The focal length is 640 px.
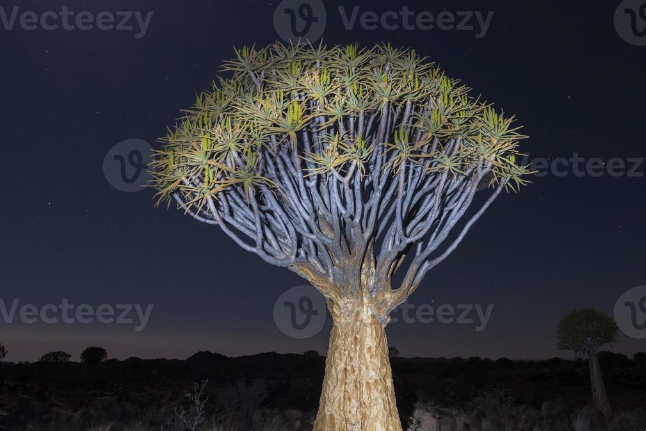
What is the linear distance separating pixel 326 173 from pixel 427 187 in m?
1.49

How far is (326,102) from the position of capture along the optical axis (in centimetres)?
873

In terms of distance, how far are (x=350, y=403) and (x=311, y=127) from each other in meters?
3.77

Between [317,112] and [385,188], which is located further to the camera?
[385,188]

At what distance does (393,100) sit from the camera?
8.90m

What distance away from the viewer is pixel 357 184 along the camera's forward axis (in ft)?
28.0

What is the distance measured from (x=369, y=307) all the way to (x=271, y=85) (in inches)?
143

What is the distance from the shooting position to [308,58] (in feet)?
30.5

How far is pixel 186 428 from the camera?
38.7 ft

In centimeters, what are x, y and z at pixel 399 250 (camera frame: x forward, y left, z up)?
(882, -105, -48)

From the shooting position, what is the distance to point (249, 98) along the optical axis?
8674mm

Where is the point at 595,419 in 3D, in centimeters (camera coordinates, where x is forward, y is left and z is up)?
(1296, -551, -412)

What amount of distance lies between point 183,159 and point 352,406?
13.3 feet

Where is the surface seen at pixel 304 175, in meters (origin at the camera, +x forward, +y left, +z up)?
(9.08, 0.26, 0.57)

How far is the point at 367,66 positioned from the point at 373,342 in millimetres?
3828

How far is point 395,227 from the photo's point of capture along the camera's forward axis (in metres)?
8.80

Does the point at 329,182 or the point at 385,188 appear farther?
the point at 385,188

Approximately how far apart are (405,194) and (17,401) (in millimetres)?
13221

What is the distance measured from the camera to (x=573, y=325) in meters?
16.1

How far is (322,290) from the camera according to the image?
29.0 feet
